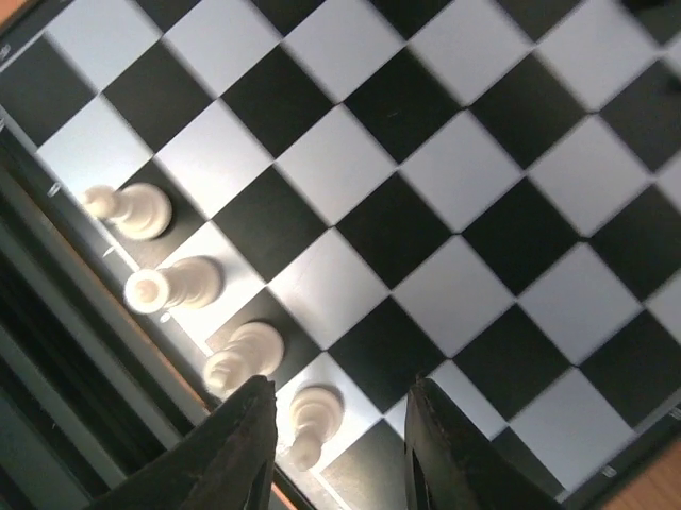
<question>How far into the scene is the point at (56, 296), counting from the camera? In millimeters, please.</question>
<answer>172</answer>
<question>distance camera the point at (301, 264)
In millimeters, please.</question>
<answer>150</answer>
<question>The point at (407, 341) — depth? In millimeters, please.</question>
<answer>148</answer>
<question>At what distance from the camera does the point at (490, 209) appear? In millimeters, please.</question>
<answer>148</answer>
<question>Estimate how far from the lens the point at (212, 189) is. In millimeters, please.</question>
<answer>151</answer>
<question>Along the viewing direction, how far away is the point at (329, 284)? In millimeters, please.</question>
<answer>149</answer>
